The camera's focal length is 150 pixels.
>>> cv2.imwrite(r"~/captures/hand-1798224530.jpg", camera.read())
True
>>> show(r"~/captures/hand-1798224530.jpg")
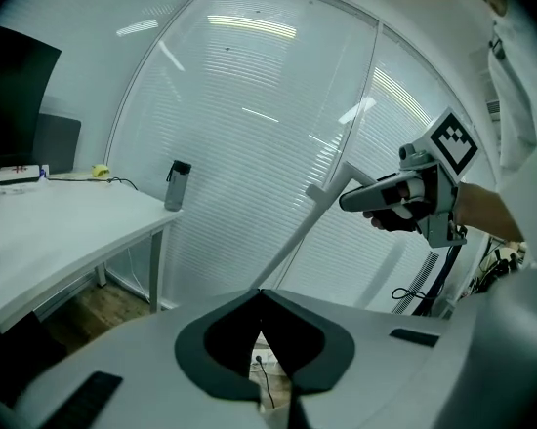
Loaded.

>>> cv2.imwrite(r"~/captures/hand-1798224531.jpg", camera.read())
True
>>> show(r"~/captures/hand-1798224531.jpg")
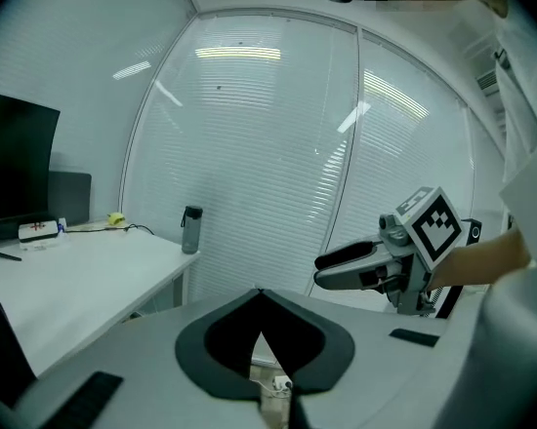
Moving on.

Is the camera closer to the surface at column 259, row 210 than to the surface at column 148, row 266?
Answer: No
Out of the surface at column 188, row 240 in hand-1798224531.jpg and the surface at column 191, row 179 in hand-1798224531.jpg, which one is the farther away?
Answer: surface at column 191, row 179 in hand-1798224531.jpg
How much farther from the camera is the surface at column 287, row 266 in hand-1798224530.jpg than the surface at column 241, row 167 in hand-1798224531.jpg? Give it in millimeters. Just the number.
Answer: 107
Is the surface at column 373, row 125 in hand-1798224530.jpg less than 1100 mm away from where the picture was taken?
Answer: Yes
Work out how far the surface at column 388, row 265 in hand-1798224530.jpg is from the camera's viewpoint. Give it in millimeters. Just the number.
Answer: 782
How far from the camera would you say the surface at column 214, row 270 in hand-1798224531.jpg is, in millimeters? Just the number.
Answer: 695
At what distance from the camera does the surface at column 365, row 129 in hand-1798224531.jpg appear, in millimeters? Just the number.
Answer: 581
